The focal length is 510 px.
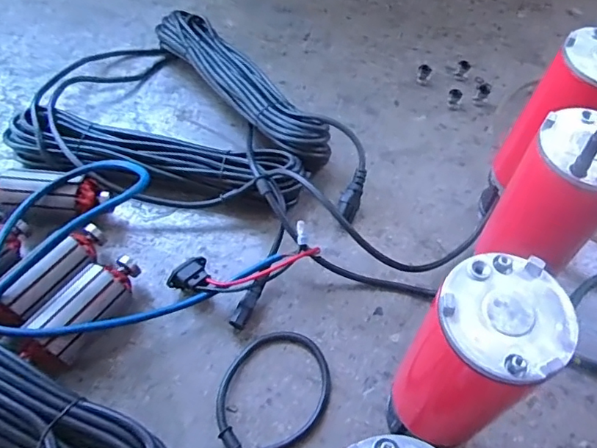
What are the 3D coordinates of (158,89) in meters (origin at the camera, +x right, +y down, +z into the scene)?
(-0.192, -0.186, 0.730)

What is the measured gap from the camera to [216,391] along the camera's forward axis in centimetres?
48.8

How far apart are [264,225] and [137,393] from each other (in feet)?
0.723

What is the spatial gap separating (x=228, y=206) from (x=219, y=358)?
0.184 m

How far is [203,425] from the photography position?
47.6 centimetres

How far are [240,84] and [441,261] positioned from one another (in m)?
0.350

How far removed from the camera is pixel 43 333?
459mm

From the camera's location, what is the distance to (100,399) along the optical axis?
481 mm

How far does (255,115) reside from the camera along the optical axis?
650 mm

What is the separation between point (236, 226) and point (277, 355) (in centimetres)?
16.3

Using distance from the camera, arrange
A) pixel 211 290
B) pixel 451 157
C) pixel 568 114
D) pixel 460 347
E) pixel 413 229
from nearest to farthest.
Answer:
1. pixel 460 347
2. pixel 568 114
3. pixel 211 290
4. pixel 413 229
5. pixel 451 157

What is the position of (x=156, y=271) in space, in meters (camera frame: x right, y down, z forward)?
(-0.151, 0.051, 0.562)

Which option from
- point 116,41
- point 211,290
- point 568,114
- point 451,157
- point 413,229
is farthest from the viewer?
point 116,41

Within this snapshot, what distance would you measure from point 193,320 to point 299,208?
0.173 metres

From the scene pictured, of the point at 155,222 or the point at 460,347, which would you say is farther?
the point at 155,222

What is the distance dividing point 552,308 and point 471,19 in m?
0.702

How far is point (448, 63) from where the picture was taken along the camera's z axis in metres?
0.765

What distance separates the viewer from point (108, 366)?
50.1cm

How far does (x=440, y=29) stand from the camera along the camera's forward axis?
0.821 m

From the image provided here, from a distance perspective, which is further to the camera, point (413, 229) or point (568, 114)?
point (413, 229)

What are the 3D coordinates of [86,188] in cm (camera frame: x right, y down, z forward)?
(-22.6, -3.8, 56.9)

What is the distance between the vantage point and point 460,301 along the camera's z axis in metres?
0.278
